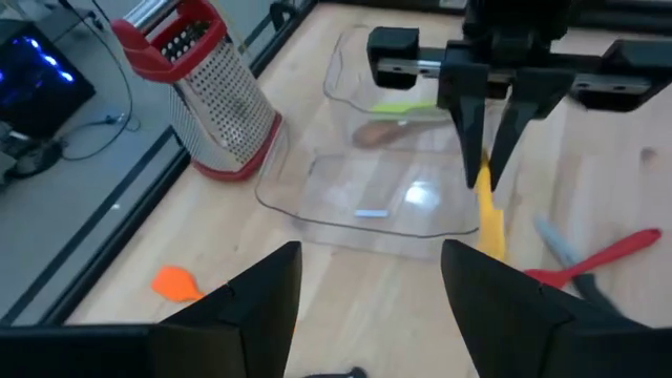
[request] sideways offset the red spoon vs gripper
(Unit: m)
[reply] right: 0.326 m
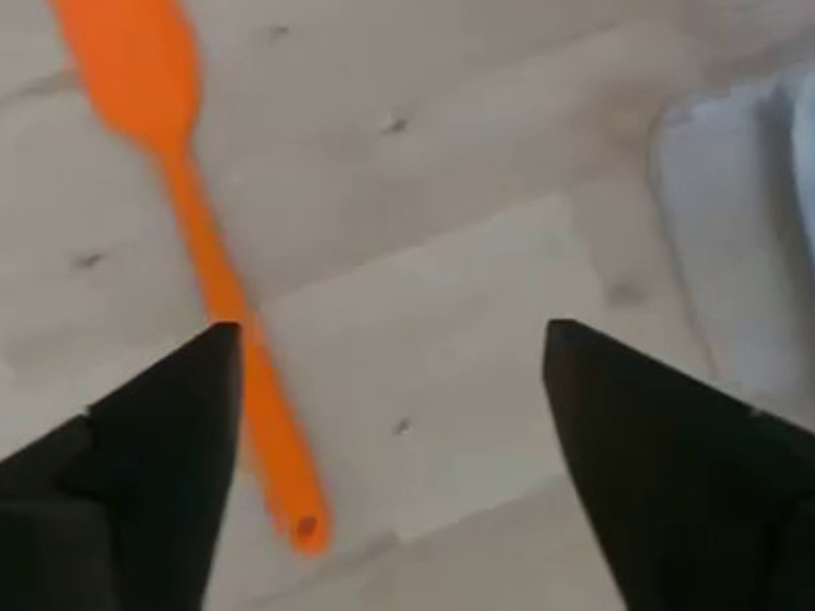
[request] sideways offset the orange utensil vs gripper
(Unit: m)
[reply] left: 0.074 m
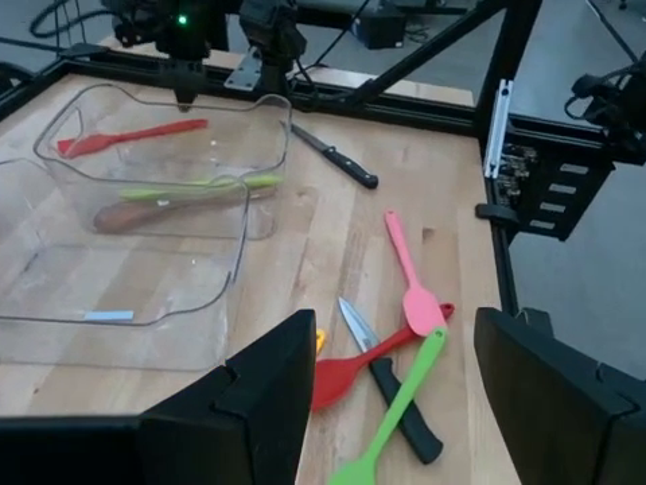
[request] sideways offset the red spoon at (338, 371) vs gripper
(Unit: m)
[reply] left: 0.023 m
